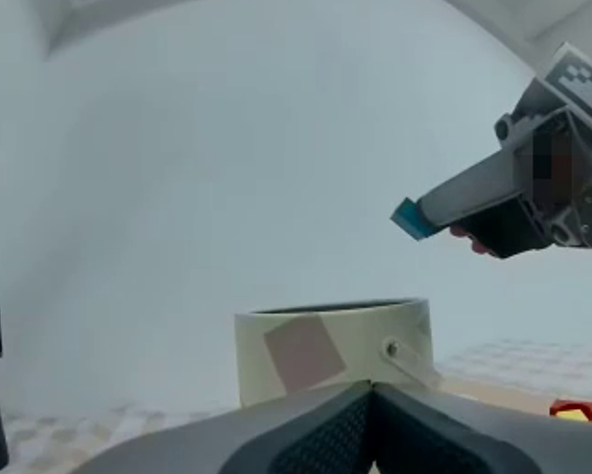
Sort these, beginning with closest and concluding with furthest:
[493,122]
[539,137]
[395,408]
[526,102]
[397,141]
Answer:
[395,408]
[539,137]
[526,102]
[397,141]
[493,122]

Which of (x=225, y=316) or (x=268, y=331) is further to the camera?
(x=225, y=316)

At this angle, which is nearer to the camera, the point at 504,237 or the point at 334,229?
the point at 504,237

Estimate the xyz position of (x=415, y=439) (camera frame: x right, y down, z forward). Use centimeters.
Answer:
(3.1, 6.0, 6.4)

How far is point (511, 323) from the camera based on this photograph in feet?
2.35

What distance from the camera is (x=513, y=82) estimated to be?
1.14 m

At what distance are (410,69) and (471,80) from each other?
0.40m

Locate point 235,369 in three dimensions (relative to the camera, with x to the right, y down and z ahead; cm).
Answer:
(-11.6, 23.4, 48.4)

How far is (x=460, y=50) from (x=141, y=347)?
5.021 feet

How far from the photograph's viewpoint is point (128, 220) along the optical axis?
1.608 ft

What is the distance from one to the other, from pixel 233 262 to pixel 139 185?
22.5 centimetres

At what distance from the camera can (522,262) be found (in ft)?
2.61

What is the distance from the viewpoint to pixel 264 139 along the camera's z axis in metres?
0.60

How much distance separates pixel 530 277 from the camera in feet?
2.60

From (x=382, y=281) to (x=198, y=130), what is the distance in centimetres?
51.2

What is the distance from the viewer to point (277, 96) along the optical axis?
24.92 inches

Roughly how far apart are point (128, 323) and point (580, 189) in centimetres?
60.3

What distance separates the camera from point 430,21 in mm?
961

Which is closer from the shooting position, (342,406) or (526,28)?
(342,406)

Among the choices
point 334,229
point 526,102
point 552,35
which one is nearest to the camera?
point 526,102

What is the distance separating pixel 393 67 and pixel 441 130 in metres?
0.27

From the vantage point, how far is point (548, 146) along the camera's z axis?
13.1 cm

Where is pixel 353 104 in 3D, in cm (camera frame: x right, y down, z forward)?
(14.0, -36.1, 70.0)
